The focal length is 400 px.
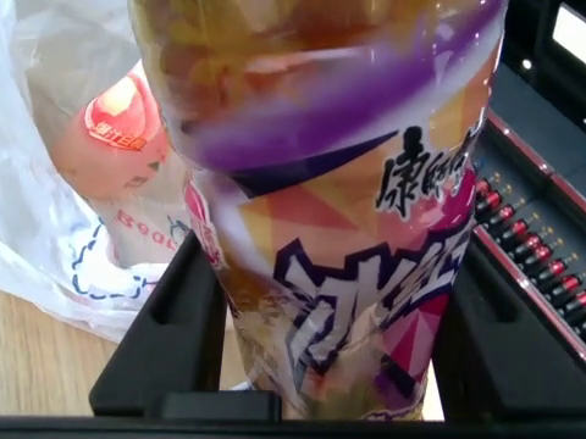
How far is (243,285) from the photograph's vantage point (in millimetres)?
80

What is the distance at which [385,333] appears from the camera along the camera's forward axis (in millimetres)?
81

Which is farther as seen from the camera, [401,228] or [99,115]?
[99,115]

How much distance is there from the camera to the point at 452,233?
74mm

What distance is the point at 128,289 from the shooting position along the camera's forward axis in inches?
7.71

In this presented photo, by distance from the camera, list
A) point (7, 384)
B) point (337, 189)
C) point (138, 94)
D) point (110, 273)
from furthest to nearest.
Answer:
point (138, 94)
point (110, 273)
point (7, 384)
point (337, 189)

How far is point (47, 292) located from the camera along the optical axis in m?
0.176

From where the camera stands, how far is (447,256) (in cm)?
7.7

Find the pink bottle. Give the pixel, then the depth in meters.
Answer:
[120,139], 0.263 meters

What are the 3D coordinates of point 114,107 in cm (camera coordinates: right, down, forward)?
(-11.8, -7.4, 26.0)

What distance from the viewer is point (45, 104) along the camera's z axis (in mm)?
292

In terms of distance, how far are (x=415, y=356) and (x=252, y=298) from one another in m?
0.040

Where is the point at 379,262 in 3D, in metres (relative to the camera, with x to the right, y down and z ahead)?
(0.015, 0.008, 0.071)

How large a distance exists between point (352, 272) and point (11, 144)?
0.201 m

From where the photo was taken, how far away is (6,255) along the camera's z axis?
16.7cm

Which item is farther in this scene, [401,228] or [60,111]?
[60,111]

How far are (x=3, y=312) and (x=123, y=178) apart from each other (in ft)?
0.417

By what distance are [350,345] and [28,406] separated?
6.06 inches
